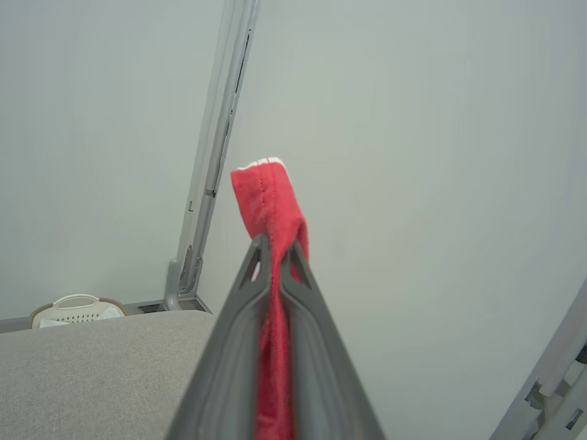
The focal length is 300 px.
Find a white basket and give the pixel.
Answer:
(74, 309)

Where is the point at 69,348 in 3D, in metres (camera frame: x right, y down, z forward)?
(-0.329, 0.191, 0.408)

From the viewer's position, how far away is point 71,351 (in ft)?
1.328

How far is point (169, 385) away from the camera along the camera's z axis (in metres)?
0.406

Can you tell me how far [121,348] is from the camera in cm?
44.3

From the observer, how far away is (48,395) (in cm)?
32.9

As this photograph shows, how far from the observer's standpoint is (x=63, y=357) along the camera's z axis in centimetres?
39.0

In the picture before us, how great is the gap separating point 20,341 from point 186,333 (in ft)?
0.809

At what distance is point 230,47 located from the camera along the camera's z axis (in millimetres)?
728

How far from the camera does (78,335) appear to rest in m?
0.440

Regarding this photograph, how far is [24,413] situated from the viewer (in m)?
0.300

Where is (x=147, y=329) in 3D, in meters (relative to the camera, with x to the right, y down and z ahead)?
(-0.255, 0.192, 0.506)
